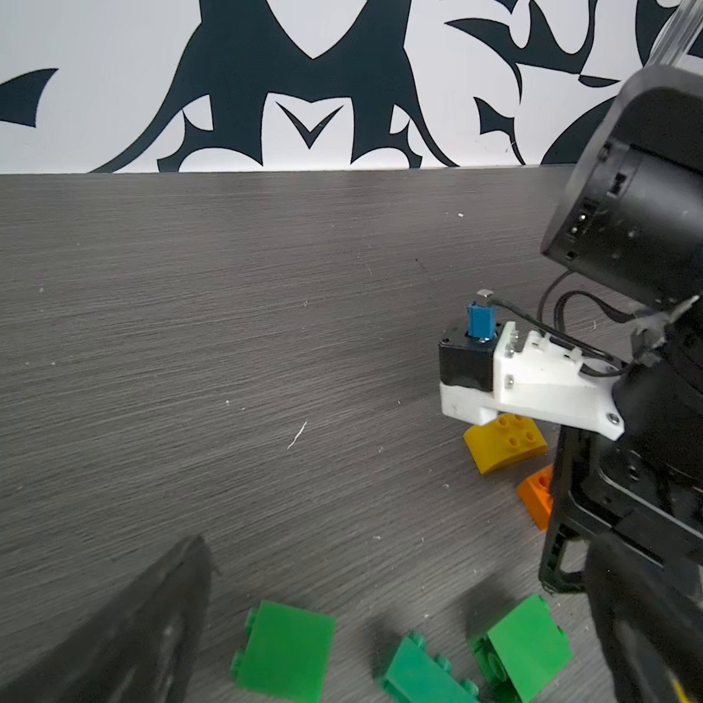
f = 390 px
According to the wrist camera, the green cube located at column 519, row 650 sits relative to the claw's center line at 6 in down.
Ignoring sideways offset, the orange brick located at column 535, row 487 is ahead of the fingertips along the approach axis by 6 in.
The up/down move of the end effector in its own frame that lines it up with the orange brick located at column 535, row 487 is 5 in down.
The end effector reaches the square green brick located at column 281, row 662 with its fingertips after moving 2 in left, 5 in down and 1 in forward.
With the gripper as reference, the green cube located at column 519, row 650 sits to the right.
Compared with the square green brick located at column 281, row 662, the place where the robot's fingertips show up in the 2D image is higher.
